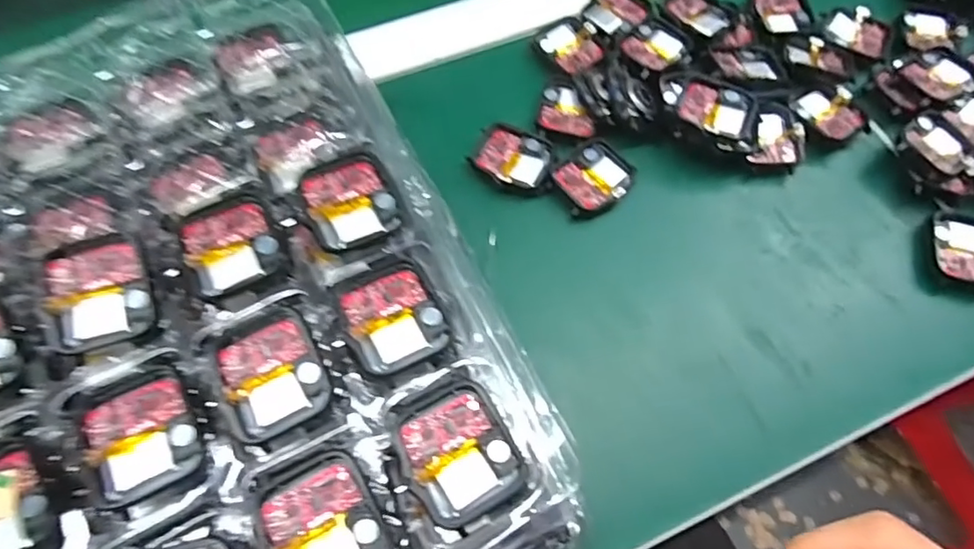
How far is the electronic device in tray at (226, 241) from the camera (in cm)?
22.8
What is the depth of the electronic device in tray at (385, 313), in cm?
22.1
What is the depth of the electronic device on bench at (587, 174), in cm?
32.6
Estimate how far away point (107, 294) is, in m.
0.215
